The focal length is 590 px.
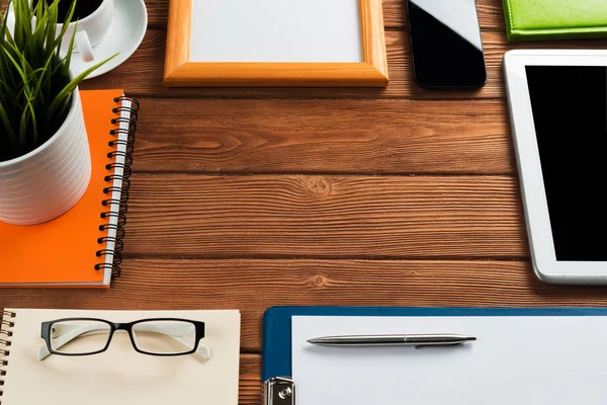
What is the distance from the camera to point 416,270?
28.1 inches

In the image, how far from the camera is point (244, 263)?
28.1 inches

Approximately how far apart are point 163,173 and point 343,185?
0.24m

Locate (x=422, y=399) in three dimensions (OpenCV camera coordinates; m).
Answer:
(0.13, 0.22, 0.64)

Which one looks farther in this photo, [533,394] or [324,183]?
[324,183]

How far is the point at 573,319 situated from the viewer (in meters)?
0.69

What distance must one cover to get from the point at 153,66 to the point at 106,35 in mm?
81

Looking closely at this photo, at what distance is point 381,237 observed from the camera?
2.40 feet

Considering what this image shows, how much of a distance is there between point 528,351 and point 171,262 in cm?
43

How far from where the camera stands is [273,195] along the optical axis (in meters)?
0.75

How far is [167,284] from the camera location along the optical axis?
0.70 metres

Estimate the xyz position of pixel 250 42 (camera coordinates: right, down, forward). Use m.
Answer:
(-0.07, -0.23, 0.82)

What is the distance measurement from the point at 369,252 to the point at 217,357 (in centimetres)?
22

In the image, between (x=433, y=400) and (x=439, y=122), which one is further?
(x=439, y=122)

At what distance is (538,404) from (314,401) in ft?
0.81

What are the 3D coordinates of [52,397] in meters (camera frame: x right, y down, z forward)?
(-0.27, 0.21, 0.63)

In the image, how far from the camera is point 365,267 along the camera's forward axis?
0.71 m

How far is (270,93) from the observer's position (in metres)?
0.82

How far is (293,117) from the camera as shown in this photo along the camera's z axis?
0.80 meters

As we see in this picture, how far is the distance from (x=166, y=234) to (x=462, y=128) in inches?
16.5

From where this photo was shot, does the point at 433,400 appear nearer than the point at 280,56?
Yes
